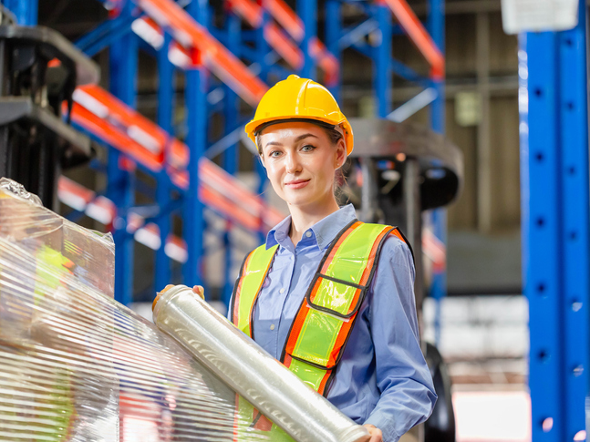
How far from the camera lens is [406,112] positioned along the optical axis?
43.1 feet

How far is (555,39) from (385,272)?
1.76 m

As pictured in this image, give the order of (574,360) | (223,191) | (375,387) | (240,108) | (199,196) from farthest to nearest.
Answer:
(240,108)
(223,191)
(199,196)
(574,360)
(375,387)

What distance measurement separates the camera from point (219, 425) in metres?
1.62

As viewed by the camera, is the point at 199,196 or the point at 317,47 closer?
the point at 199,196

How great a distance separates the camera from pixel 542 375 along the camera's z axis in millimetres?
2839

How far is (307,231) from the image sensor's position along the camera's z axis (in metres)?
1.96

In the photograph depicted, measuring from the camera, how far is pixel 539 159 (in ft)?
9.85

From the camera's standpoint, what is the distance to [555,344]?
285 cm

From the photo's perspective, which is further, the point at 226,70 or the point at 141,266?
the point at 141,266

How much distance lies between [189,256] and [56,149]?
3.27m

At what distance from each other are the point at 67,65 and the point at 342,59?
1694 centimetres

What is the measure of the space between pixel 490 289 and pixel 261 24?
10055 mm

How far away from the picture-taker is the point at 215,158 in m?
20.6

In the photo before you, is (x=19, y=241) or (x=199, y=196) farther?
(x=199, y=196)

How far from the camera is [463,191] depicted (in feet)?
62.0

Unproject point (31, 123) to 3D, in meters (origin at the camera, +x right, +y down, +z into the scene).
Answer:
(-1.20, -0.44, 3.40)

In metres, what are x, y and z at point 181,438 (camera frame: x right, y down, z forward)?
(-0.24, 0.45, 1.56)

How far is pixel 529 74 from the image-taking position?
3062 millimetres

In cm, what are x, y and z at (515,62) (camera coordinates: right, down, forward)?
(571, -410, 1927)

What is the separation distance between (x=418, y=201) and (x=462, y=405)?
22.1 ft

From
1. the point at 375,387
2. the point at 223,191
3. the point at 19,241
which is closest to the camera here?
the point at 19,241

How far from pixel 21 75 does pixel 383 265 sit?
8.09ft
